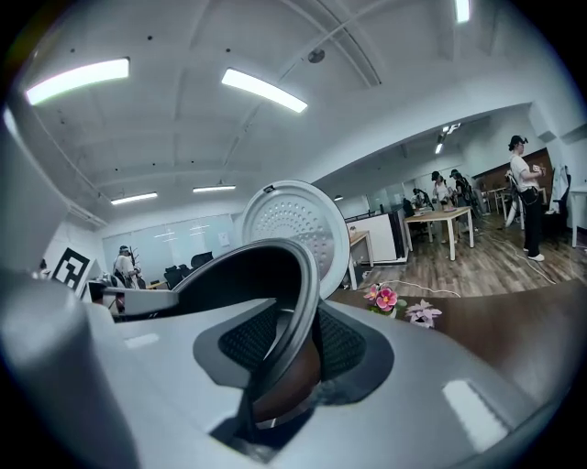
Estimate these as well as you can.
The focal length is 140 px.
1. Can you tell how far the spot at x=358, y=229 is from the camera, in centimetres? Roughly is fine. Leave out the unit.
265
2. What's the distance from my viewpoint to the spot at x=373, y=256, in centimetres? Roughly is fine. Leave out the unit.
252
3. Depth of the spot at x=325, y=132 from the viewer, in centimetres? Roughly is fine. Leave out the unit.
263
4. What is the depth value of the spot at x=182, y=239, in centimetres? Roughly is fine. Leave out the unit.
381
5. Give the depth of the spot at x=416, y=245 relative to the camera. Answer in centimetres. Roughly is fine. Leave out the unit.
268
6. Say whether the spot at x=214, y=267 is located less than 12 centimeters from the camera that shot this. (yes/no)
No.
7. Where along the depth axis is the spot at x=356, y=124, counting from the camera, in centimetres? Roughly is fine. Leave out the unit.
215
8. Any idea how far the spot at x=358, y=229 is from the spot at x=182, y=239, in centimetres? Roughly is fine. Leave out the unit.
514
